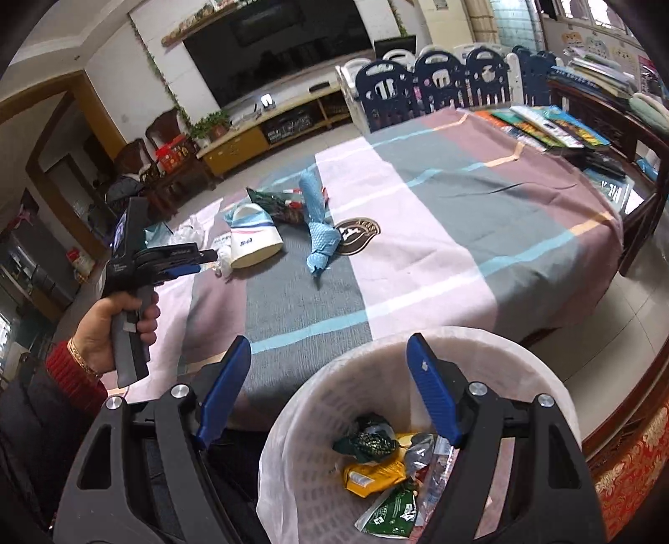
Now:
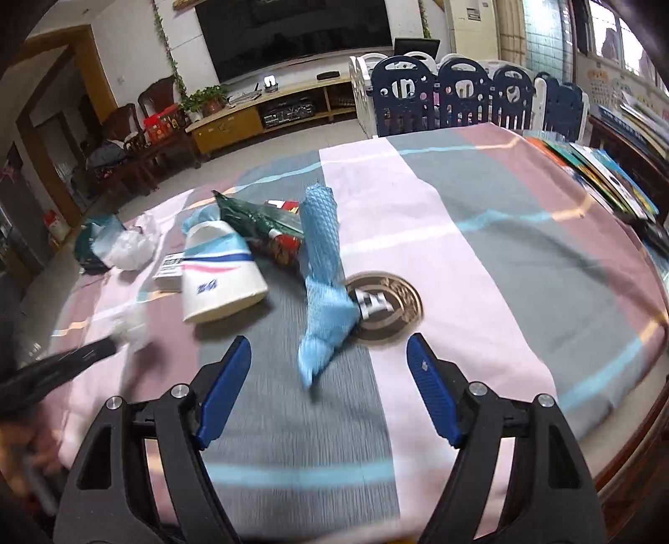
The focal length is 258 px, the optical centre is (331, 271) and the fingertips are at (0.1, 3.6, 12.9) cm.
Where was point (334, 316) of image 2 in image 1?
[325, 237]
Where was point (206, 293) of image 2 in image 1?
[246, 245]
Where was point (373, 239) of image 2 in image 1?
[350, 202]
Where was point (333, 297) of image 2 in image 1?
[324, 227]
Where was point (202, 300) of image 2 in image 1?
[244, 249]
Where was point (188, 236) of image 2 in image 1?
[234, 215]
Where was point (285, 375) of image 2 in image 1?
[301, 278]
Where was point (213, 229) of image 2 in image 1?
[249, 209]
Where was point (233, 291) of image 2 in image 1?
[263, 243]
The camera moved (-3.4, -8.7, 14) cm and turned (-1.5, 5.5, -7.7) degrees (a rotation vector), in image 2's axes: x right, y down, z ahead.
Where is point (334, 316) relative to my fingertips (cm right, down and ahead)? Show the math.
In image 1: (325, 237)
Lens distortion: small
Corrected for the turn = (325, 237) rotated by (1.5, -5.5, 7.7) degrees = (305, 228)
Shift in y = 228 - 316 = -88 px
Pixels from centre = 228 - 271 = -43 px
Depth = (focal length * move down - pixels from centre * move ahead) / shift = (258 * (-8.7) - (-43) * 14) / (-88) = (-2244.6 - (-602)) / (-88) = -1642.6 / (-88) = 18.7 cm
Right of the camera = (x - centre x) * depth / focal length = (334 - 331) * 18.7 / 258 = 0.2 cm
Down from the camera = (y - centre y) * depth / focal length = (316 - 271) * 18.7 / 258 = 3.3 cm
Offset = (right, down, depth) - fingertips = (0.2, 3.3, 18.7) - (0.1, 3.6, 12.9) = (0.1, -0.3, 5.8) cm
Between the fingers? no
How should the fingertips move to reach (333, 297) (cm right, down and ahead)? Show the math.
In image 1: (324, 227)
Lens distortion: small
Corrected for the turn = (324, 227) rotated by (1.5, -5.5, 7.7) degrees = (306, 218)
Shift in y = 218 - 297 = -79 px
Pixels from centre = 218 - 271 = -53 px
Depth = (focal length * move down - pixels from centre * move ahead) / shift = (258 * (-8.7) - (-53) * 14) / (-79) = (-2244.6 - (-742)) / (-79) = -1502.6 / (-79) = 19.0 cm
Right of the camera = (x - centre x) * depth / focal length = (333 - 331) * 19.0 / 258 = 0.1 cm
Down from the camera = (y - centre y) * depth / focal length = (297 - 271) * 19.0 / 258 = 1.9 cm
Offset = (right, down, depth) - fingertips = (0.1, 1.9, 19.0) - (0.1, 3.6, 12.9) = (0.0, -1.7, 6.1) cm
Between the fingers? no
